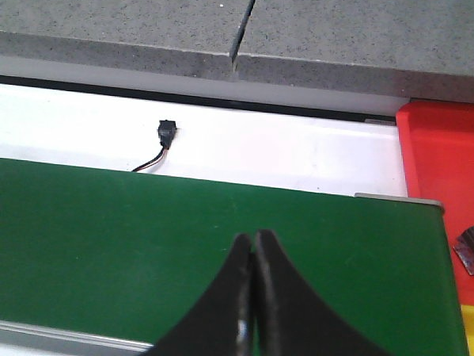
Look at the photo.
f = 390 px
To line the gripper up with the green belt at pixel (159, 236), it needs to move 8 centimeters to the left.
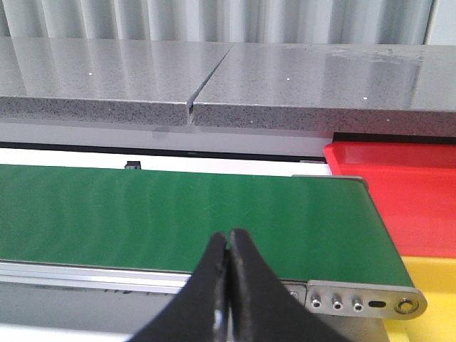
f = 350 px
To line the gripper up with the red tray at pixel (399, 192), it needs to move 23 centimeters to the right.
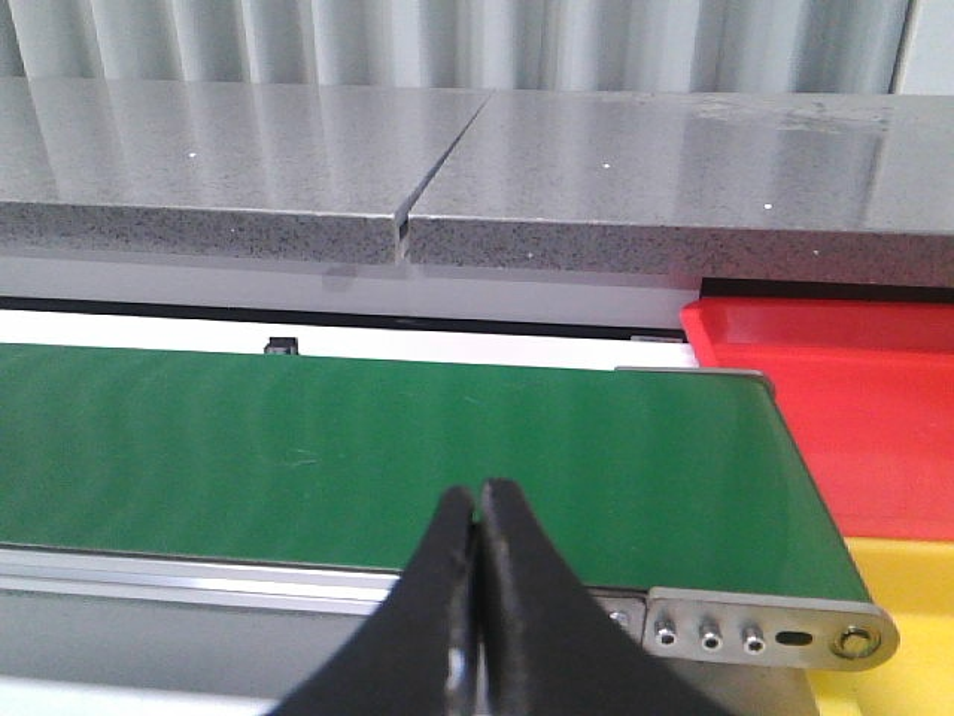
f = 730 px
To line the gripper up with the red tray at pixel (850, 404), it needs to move 24 centimeters to the right.
